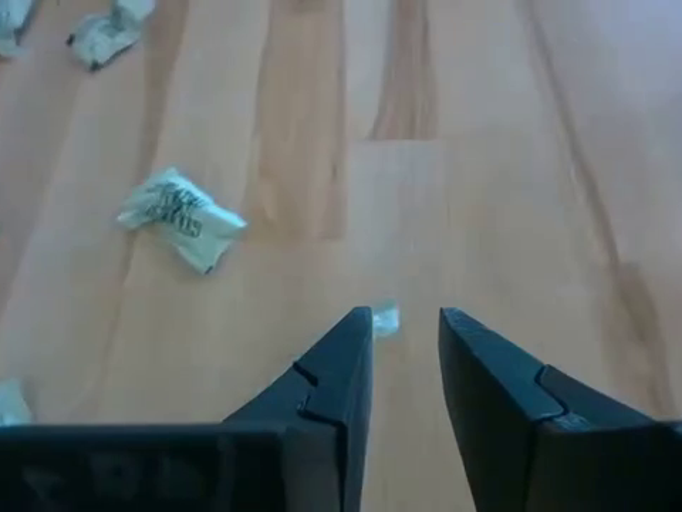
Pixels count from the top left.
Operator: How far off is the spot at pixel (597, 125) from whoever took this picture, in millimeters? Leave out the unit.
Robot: 196
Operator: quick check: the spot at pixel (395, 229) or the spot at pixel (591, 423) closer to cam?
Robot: spot at pixel (591, 423)
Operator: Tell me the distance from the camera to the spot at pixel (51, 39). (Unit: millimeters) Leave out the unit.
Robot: 258
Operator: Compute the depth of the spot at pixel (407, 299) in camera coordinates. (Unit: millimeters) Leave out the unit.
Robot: 170
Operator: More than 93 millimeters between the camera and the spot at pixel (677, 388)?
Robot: Yes.
